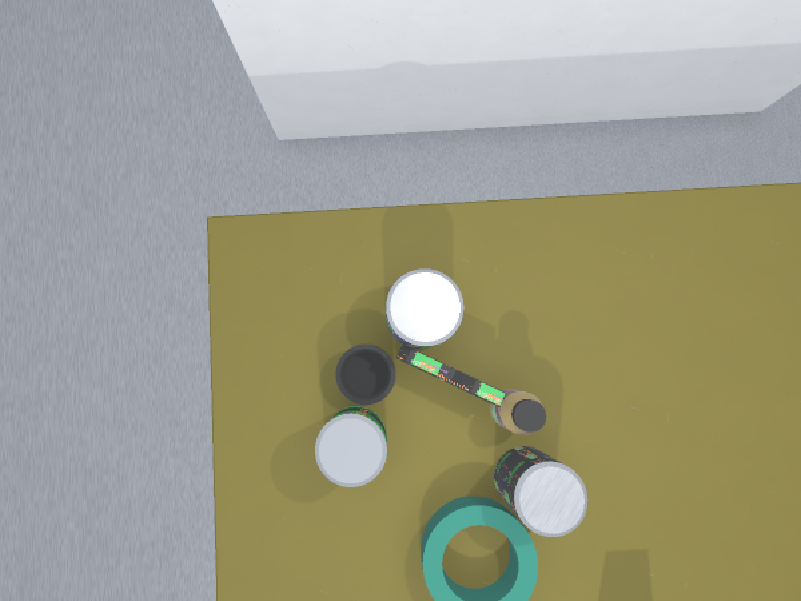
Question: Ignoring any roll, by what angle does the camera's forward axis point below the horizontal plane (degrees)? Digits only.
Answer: 84

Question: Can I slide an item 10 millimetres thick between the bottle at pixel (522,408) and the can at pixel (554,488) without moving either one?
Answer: Yep.

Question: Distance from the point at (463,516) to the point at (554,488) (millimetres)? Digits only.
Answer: 112

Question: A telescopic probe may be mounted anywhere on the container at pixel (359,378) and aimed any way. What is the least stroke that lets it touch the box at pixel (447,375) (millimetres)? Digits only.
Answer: 5

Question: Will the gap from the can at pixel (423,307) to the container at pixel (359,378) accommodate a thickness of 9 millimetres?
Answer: Yep.

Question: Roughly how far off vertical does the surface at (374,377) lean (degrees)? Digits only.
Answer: 90

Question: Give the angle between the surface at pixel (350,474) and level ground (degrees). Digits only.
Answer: 0

